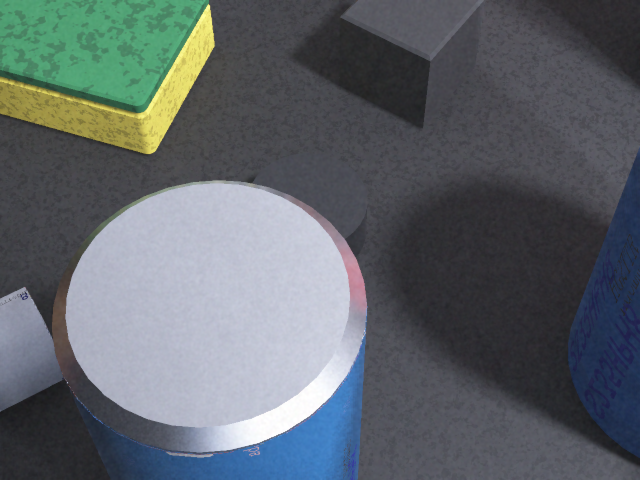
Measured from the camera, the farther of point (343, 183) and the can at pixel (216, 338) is point (343, 183).
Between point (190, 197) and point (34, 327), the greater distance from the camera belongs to point (34, 327).
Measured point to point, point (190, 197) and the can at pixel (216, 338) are 4.1 cm apart.
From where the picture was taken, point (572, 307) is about 36.9 cm away.
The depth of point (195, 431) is 22.6 cm.
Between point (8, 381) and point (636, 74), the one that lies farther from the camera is point (636, 74).
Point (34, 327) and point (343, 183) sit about 11.9 cm from each other.
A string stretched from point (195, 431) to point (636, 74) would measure 28.0 cm.
